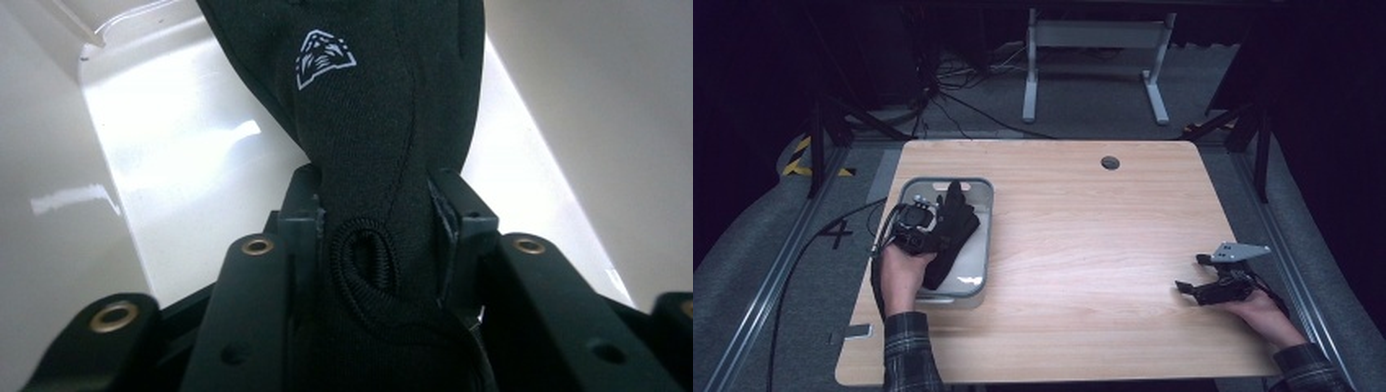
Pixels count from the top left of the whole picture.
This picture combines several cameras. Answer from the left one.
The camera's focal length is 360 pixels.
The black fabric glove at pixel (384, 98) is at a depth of 0.091 m.
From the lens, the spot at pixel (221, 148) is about 0.149 m away.
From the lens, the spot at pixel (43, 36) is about 0.146 m away.
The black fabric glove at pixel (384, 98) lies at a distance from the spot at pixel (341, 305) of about 0.052 m.
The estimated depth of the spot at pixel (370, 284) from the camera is 0.080 m.
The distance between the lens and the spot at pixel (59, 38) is 0.150 m.
